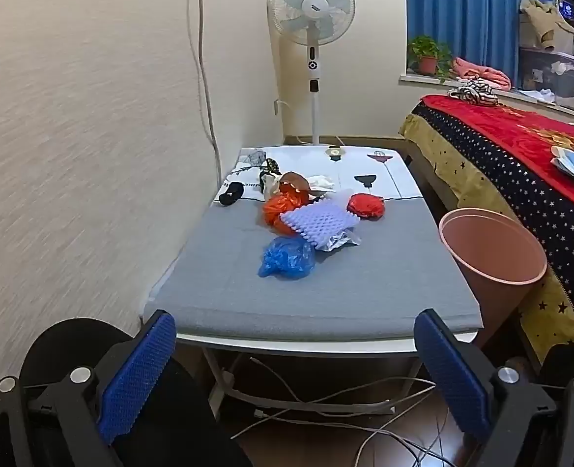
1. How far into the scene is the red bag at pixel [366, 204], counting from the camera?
23.0 in.
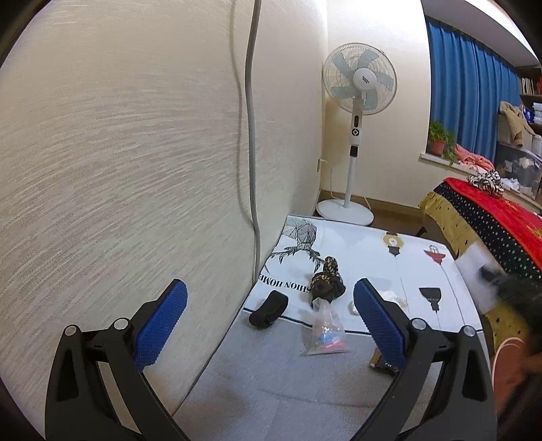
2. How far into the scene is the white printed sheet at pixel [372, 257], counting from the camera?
16.9 in.
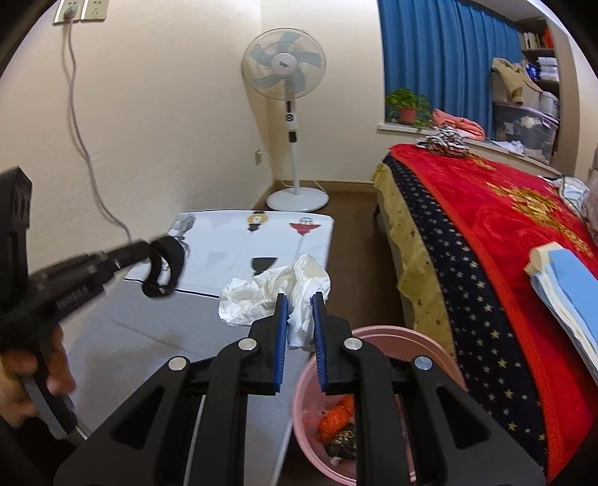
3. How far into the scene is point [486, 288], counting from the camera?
9.1 in.
